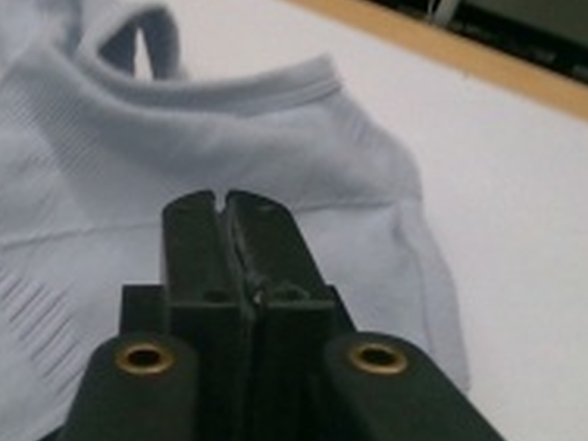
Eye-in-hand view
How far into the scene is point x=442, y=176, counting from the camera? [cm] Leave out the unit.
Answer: 35.6
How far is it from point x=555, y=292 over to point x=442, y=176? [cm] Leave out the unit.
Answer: 7.7
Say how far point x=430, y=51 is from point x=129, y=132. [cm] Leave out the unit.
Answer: 32.4
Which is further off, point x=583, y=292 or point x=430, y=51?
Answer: point x=430, y=51
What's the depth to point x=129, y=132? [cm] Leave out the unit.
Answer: 23.5
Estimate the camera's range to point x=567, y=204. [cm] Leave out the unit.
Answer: 36.7
